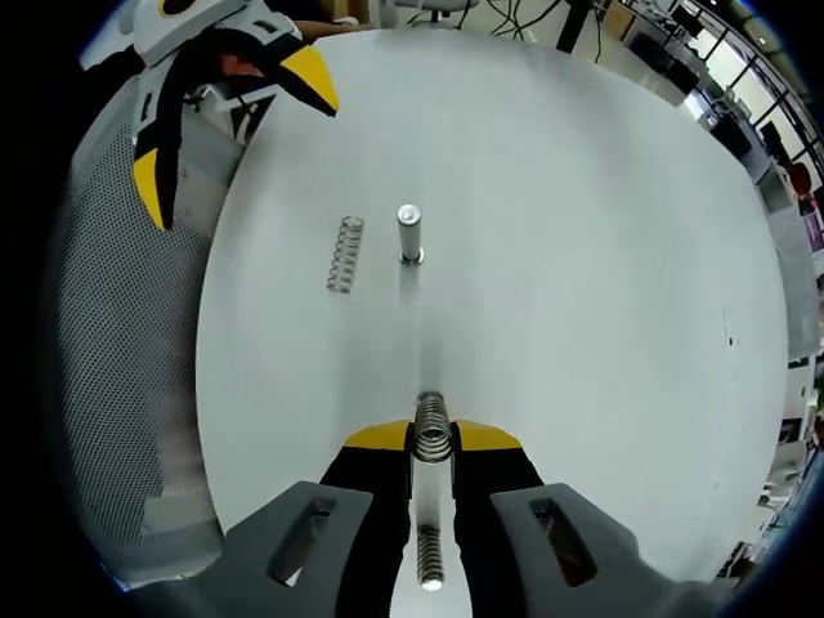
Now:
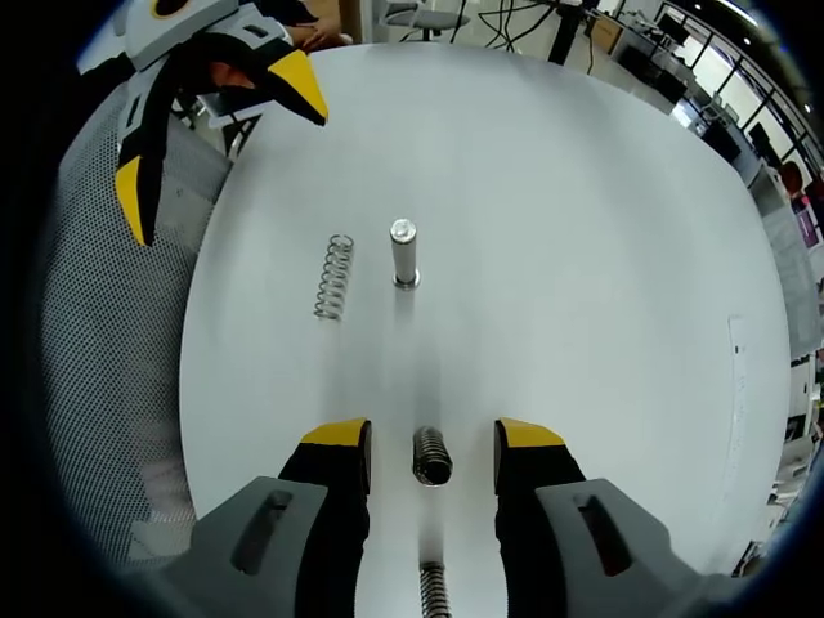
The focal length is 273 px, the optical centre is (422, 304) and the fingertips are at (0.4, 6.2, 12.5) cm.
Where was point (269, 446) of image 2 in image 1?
[284, 418]
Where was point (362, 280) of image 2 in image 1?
[371, 257]
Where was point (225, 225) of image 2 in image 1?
[240, 209]
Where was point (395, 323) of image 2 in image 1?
[401, 297]
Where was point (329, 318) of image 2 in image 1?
[340, 292]
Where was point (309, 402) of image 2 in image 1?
[321, 374]
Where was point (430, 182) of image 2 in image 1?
[435, 167]
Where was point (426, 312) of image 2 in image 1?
[430, 287]
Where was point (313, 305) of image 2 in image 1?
[326, 280]
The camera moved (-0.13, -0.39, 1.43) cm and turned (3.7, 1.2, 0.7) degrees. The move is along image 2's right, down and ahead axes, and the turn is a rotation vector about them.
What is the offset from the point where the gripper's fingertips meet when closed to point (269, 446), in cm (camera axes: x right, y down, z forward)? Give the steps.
Match in image 1: (284, 418)
Lens distortion: too large to triangulate
Depth by eye ≈ 13.6 cm
Right of the camera ≈ -9.7 cm
Down from the camera ≈ 8.9 cm
Offset = (right, down, depth) − fingertips = (-9.7, 8.9, 13.6) − (0.4, 6.2, 12.5) = (-10.1, 2.7, 1.1) cm
Between the fingers? no
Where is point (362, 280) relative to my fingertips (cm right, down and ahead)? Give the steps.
Match in image 1: (371, 257)
Lens distortion: small
Corrected for the turn = (371, 257) rotated by (-3.7, -1.2, -0.7) degrees = (365, 275)
Disparity in y = 275 − 280 = -5 px, too small to triangulate
Depth by eye ≈ 16.9 cm
Right of the camera = (x − centre x) × depth / focal length = (362 − 422) × 16.9 / 273 = -3.7 cm
Down from the camera = (y − centre y) × depth / focal length = (280 − 304) × 16.9 / 273 = -1.5 cm
Offset = (right, down, depth) − fingertips = (-3.7, -1.5, 16.9) − (0.4, 6.2, 12.5) = (-4.1, -7.7, 4.4) cm
Between the fingers? no
